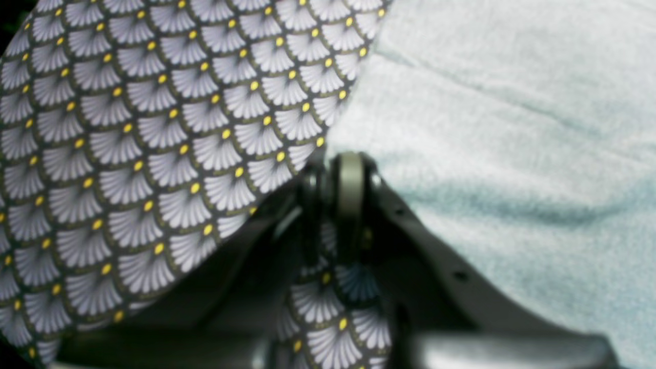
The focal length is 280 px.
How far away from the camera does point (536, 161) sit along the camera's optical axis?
0.668ft

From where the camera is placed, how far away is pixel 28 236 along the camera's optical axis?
6.47 inches

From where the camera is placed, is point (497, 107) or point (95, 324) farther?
point (497, 107)

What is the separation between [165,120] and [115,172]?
0.149 ft

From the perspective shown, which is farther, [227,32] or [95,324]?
[227,32]

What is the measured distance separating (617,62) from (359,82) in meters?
0.220

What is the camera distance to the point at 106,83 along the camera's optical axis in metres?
0.190

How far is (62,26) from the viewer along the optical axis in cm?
19.8

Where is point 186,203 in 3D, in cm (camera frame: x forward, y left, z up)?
(17.6, 9.3, -1.0)

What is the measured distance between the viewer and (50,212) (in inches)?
6.62

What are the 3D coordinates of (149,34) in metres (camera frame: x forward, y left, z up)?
(0.201, 0.134, 0.112)

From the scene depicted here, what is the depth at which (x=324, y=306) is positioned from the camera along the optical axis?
0.169 metres

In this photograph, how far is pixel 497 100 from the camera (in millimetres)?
212

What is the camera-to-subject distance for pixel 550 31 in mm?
226

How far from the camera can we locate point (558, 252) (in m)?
0.188

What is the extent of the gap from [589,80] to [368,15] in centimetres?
18.5

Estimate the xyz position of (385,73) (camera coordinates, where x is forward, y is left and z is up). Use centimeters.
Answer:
(21.0, -3.9, 8.6)

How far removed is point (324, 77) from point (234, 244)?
16.5 cm

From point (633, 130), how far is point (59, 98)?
1.390ft

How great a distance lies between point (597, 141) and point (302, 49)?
236mm
